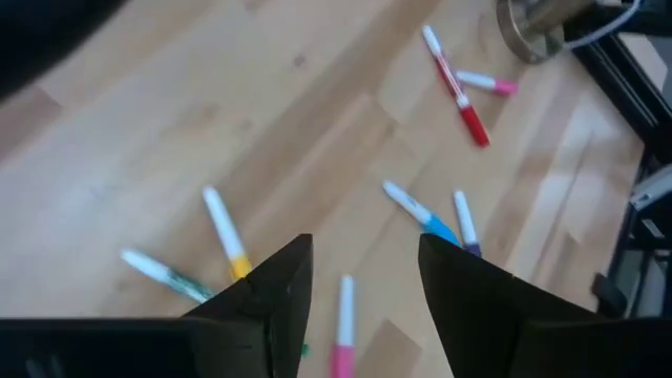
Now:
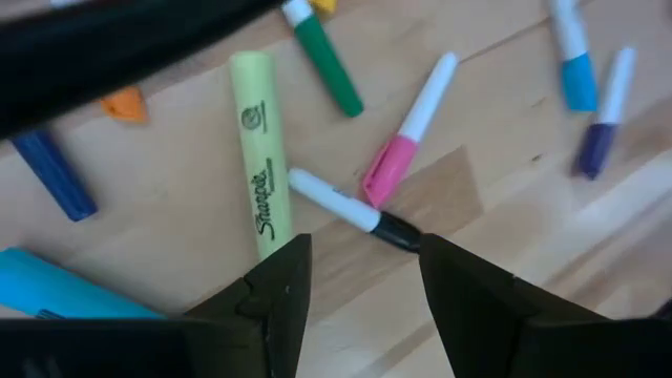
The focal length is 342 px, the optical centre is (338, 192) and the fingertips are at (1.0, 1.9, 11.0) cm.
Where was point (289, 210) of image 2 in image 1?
out of view
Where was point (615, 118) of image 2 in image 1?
[474, 237]
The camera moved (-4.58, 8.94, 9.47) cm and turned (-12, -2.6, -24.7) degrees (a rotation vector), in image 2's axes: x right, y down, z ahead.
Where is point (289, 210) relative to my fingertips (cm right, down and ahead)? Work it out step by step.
In image 1: out of view, so can't triangulate
Estimated depth ~ 15.3 cm
Right of the camera = (x - centre x) * depth / focal length = (289 - 338) * 15.3 / 342 = -2.2 cm
Down from the camera = (y - centre y) * depth / focal length = (210 - 192) * 15.3 / 342 = 0.8 cm
Offset = (right, down, depth) - fingertips = (-2.2, 0.8, 15.3) - (1.0, 1.9, 11.0) = (-3.2, -1.1, 4.3) cm
Between the fingers? no
